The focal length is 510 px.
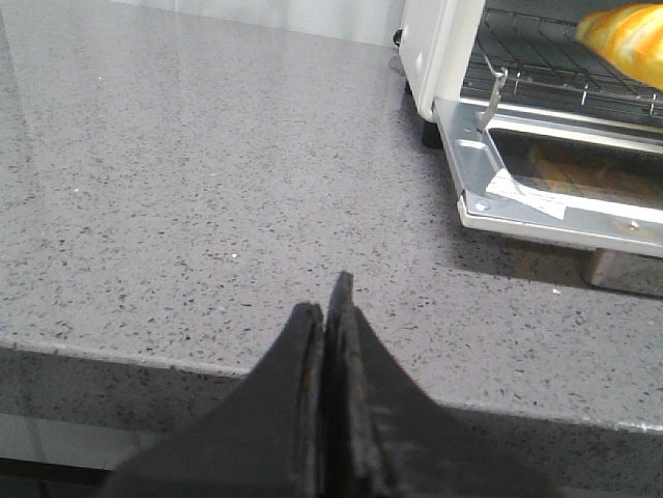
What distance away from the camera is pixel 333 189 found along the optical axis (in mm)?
315

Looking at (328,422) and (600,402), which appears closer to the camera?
(328,422)

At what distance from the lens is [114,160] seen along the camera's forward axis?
1.009ft

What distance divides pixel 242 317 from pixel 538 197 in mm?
156

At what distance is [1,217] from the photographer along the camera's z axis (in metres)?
0.242

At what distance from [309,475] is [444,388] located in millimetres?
131

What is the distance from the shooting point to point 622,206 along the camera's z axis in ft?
0.862

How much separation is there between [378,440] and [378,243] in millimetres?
205

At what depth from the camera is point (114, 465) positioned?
0.201 meters

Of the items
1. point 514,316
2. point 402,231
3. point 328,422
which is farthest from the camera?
point 402,231

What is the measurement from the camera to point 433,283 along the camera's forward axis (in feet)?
0.794

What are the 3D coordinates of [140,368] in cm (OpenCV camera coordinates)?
(-6.8, 5.0, 18.0)

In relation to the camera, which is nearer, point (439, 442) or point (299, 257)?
point (439, 442)

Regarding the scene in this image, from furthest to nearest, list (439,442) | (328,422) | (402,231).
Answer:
(402,231), (328,422), (439,442)

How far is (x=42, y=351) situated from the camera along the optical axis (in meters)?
0.178

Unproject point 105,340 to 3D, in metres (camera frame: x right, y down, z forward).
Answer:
(-0.083, 0.042, 0.186)

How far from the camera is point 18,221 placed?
9.48 inches

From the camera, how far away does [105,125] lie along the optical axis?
13.83 inches

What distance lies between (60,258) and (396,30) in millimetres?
609

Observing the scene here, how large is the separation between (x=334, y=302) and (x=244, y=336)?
0.082 meters

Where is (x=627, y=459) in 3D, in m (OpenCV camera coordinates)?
(0.110, 0.087, 0.190)

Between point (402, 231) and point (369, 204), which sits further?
point (369, 204)

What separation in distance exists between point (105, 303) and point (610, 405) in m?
0.198
